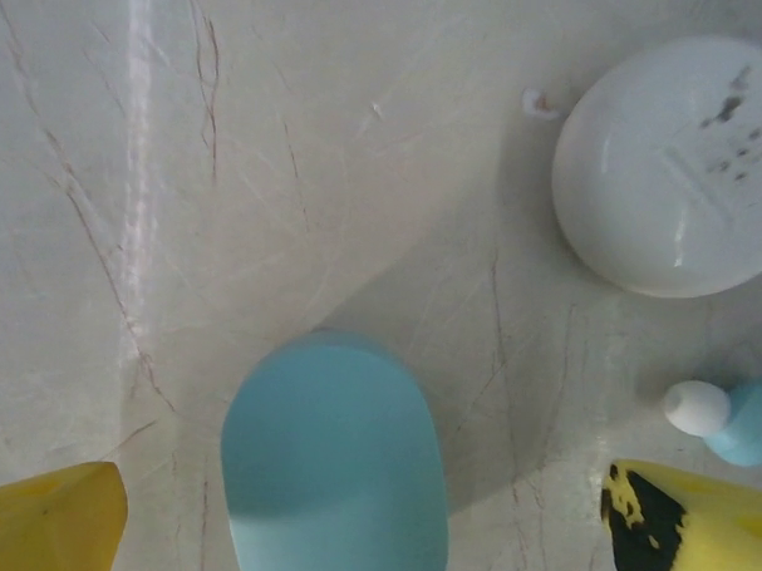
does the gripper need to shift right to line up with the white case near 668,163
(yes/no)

yes

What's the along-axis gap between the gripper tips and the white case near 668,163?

approximately 0.022 m

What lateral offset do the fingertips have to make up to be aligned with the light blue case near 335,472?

left 0.005 m

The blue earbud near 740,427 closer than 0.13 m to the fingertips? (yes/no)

yes

